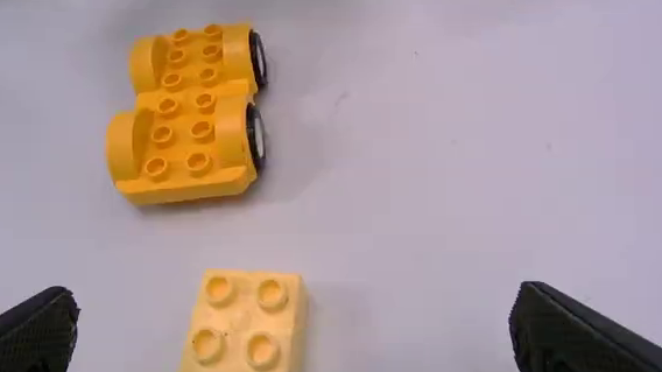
Estimate the camera's range to the yellow block. (in inches)
5.4 in
wrist cam: the yellow block above or below the jaws' center line, how far
(in inches)
Down 1.4 in
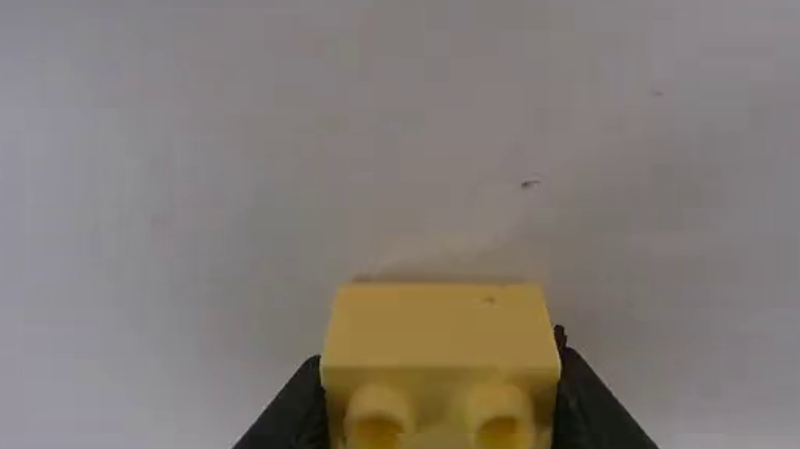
Estimate the camera's range to the small yellow block at (440, 324). (in inches)
3.5 in
wrist cam: the small yellow block at (440, 324) above or below the jaws' center line, how far
(in inches)
Up 0.5 in
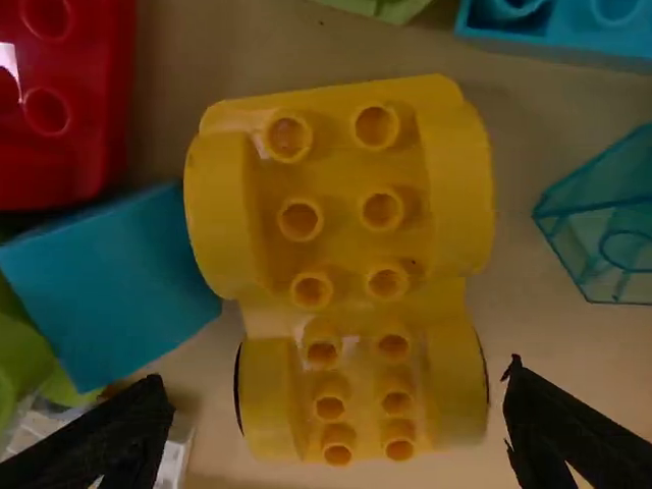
Estimate the camera's range to the red block at (61, 102). (in inches)
3.0 in
wrist cam: the teal block at (113, 276) above or below the jaws' center line, how far
(in inches)
Up 1.3 in
